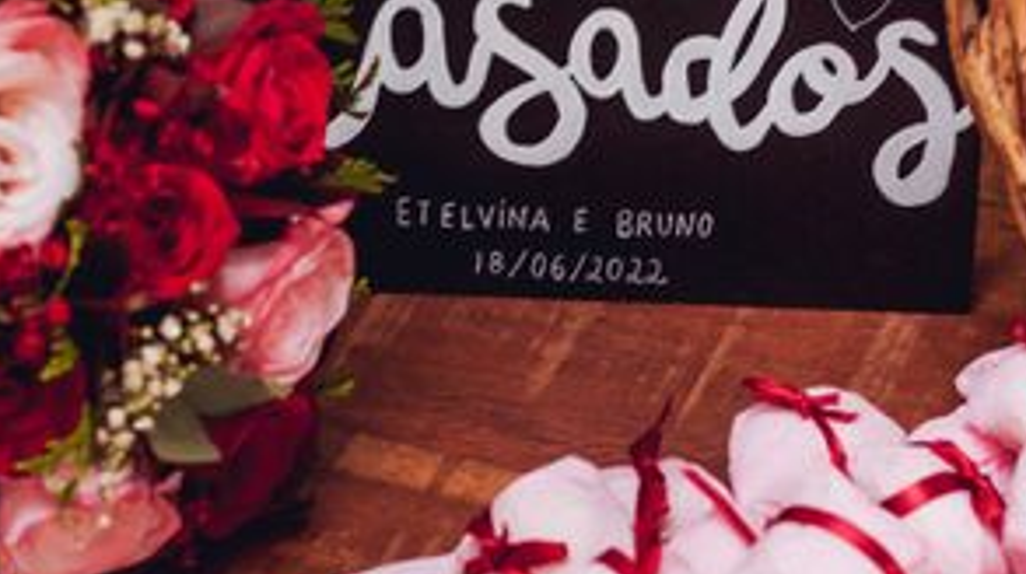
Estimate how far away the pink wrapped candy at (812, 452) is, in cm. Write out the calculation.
Endpoints: (727, 437), (904, 437)
Physical size ≈ 7.8 cm
Size in pixels = 904 − 727 = 177 px
Focal length ≈ 2870 px
Depth = focal length × physical size ÷ size in pixels = 2870 × 7.8 ÷ 177 = 126.5 cm
